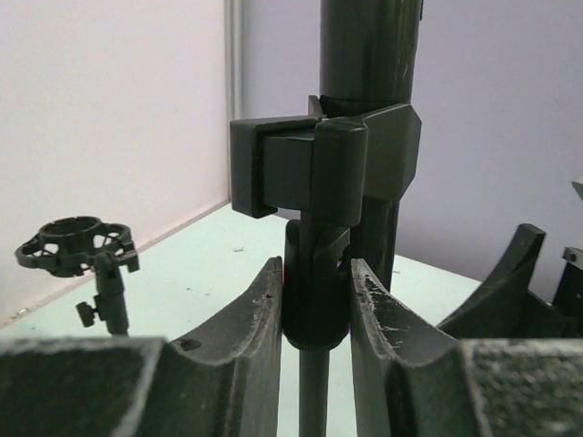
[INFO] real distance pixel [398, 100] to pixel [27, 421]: 138 mm
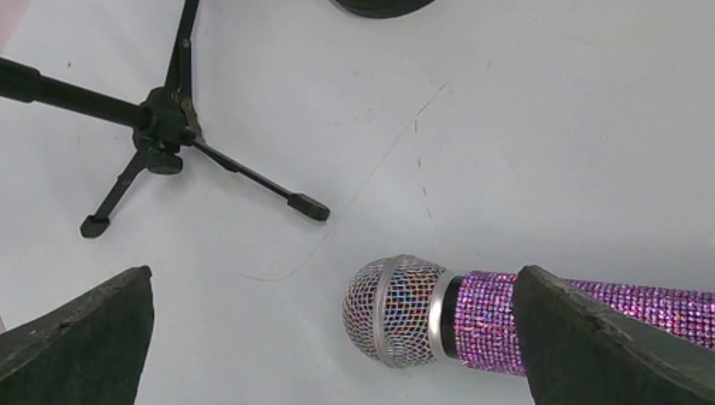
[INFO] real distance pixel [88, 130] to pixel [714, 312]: 434 mm
